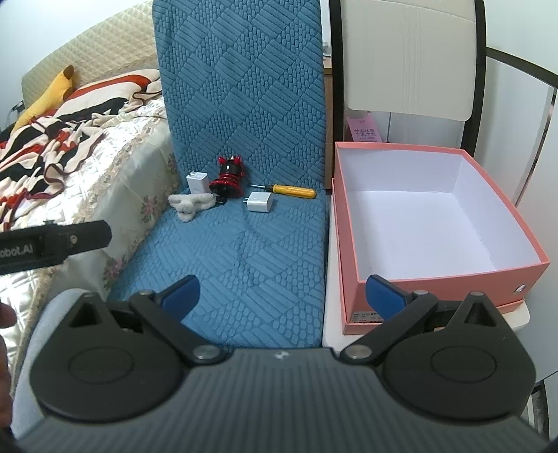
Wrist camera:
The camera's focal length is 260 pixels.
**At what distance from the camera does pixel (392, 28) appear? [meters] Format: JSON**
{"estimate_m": 0.363}

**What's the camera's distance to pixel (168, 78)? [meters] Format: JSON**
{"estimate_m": 0.476}

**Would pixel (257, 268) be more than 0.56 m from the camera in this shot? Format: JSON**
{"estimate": false}

